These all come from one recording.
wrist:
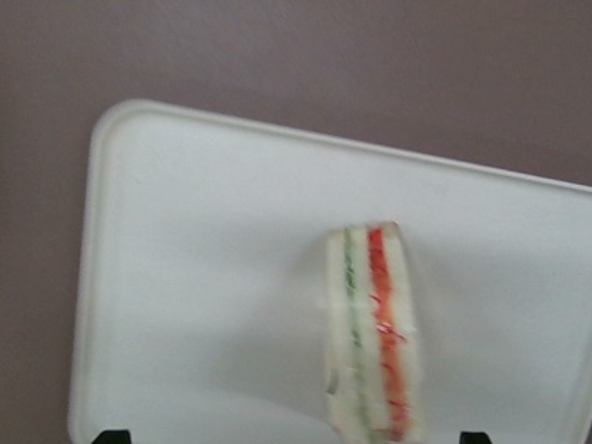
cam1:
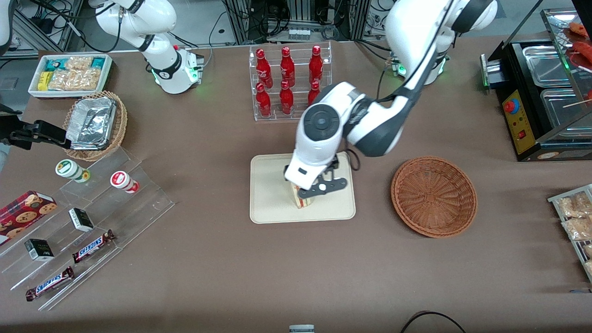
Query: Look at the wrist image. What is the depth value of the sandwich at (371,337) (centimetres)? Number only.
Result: 31.9
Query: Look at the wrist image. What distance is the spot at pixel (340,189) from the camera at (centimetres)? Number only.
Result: 37.5
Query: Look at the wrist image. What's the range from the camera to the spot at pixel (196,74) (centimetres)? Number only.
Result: 37.0
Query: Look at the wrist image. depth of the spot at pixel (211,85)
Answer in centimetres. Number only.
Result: 37.1
